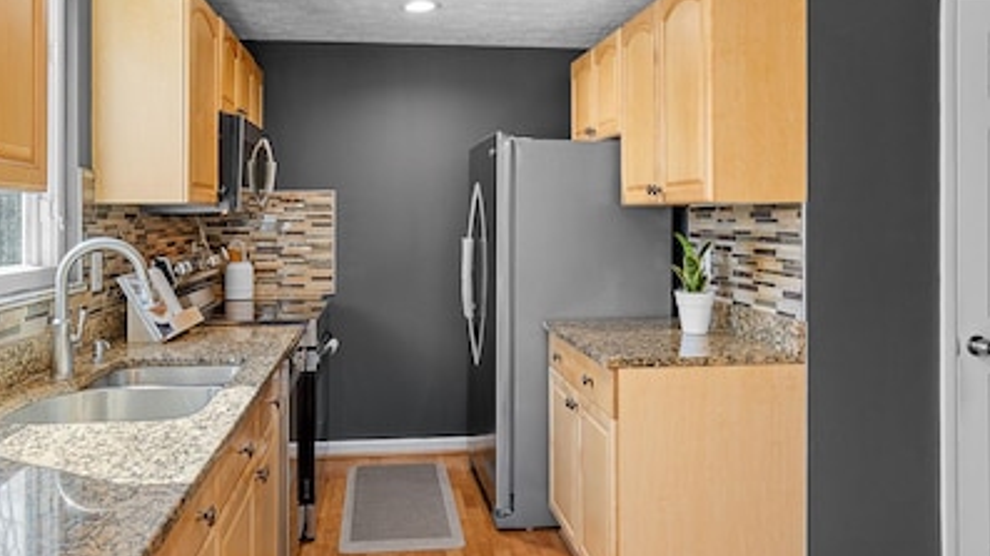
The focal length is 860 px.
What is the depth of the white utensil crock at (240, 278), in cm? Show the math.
Edge pixels: (238, 243), (238, 322)
Actual size ≈ 39.9 cm
Apparent size = 322 - 243 = 79 px
Depth = focal length × actual size / apparent size = 860 × 39.9 / 79 = 434.4 cm
